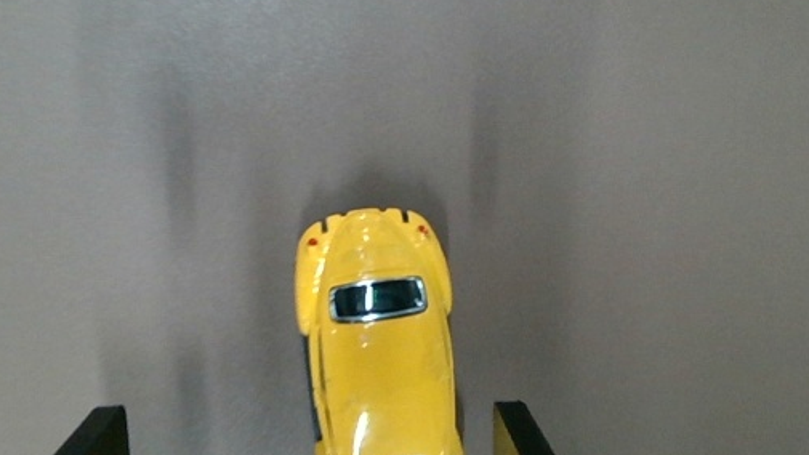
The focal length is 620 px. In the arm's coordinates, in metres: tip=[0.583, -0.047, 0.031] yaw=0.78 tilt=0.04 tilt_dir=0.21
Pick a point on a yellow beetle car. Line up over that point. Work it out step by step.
Yellow beetle car: pixel (370, 273)
Where the gripper would land: (315, 383)
Error right in the picture ≈ 0.017 m
Error up in the picture ≈ 0.033 m
Picture right, in the arm's axes = (cos(yaw), sin(yaw)) = (cos(0.78), sin(0.78)) = (0.711, 0.703)
Picture up, in the arm's axes = (-sin(yaw), cos(yaw)) = (-0.703, 0.711)
Move = error right × picture right + error up × picture up = 0.017 × (0.711, 0.703) + 0.033 × (-0.703, 0.711) = (-0.011, 0.035) m
Target = tip + move = (0.583, -0.047) + (-0.011, 0.035) = (0.572, -0.012) m
Length of the move = √((-0.011)² + 0.035²) = 0.037 m
Lined up before moving (within 0.02 m)? 0.037 ≥ 0.02, so no
